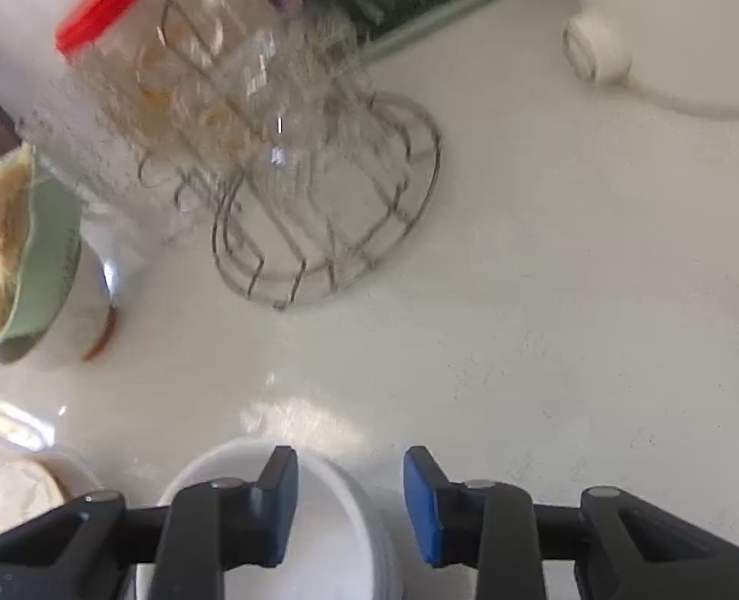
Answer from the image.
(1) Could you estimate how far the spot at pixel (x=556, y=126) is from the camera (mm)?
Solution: 310 millimeters from the camera.
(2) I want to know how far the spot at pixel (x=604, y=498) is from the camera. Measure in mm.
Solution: I'd estimate 88 millimeters.
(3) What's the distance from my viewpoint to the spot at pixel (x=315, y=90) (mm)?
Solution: It's 264 millimeters away.
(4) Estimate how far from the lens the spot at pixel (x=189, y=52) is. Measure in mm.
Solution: Estimated at 302 millimeters.
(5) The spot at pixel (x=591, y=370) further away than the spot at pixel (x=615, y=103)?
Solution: nope
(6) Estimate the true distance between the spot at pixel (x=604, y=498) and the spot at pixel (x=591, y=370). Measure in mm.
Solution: approx 160 millimeters
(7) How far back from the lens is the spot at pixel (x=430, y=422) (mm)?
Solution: Somewhere near 260 millimeters.
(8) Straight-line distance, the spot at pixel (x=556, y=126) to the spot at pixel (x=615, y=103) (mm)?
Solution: Looks like 40 millimeters.
